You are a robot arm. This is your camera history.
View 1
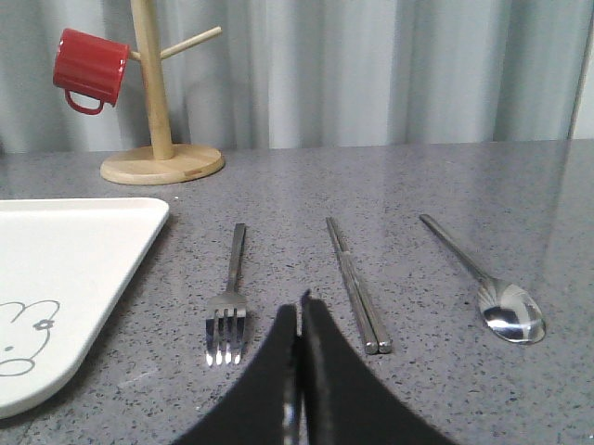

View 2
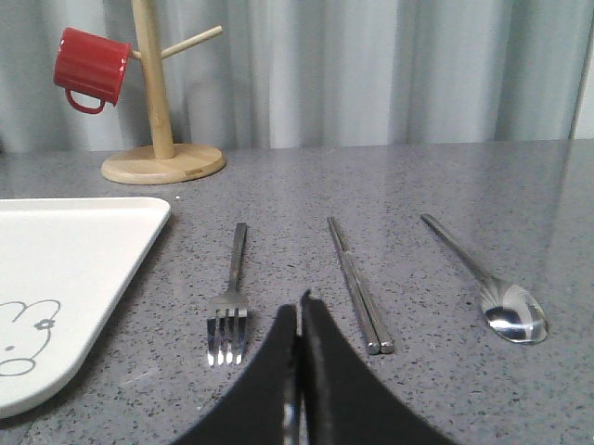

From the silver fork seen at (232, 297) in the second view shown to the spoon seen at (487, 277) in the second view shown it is 6.7 inches.
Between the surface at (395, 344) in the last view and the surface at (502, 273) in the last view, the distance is 4.8 inches.
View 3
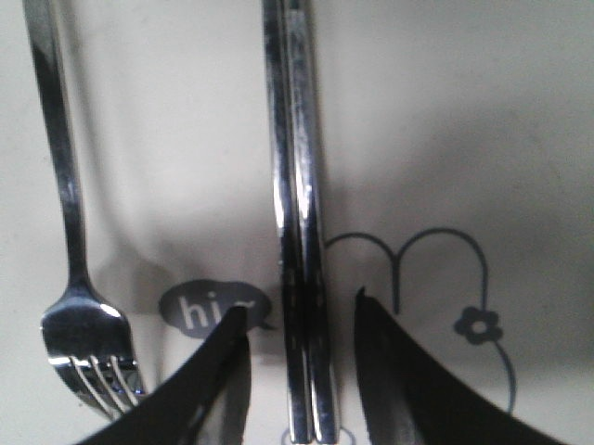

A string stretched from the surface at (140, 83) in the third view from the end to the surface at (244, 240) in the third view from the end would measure 14.3 inches.
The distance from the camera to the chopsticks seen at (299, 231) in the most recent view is 4.7 inches.
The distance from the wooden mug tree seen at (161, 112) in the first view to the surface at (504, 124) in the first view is 19.3 inches.
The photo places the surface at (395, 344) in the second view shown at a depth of 10.3 inches.
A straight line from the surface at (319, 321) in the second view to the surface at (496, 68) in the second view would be 25.6 inches long.
